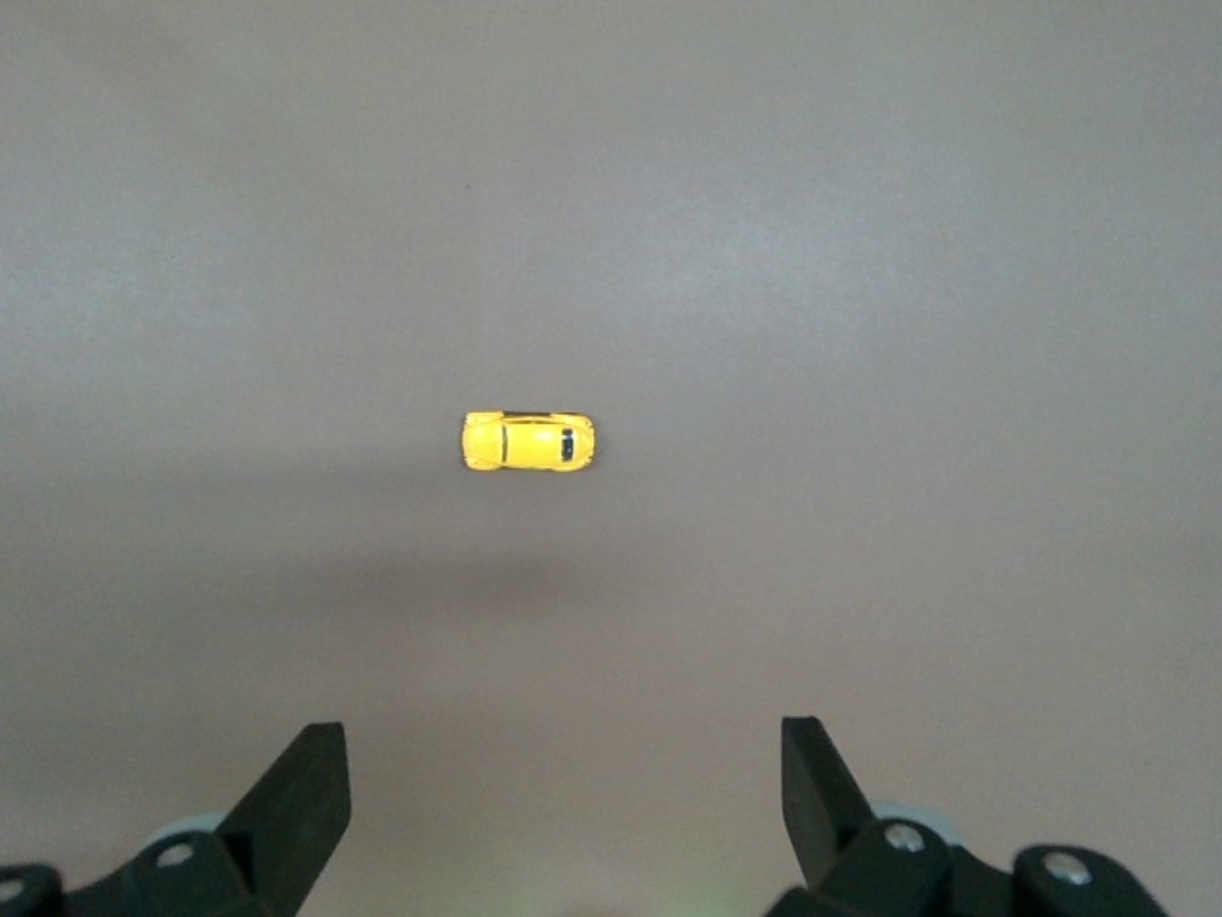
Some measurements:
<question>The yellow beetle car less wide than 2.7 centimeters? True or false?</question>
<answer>False.</answer>
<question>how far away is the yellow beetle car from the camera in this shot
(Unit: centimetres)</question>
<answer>About 56.8 centimeters.</answer>
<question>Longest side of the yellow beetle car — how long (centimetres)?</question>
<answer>About 10.5 centimeters.</answer>
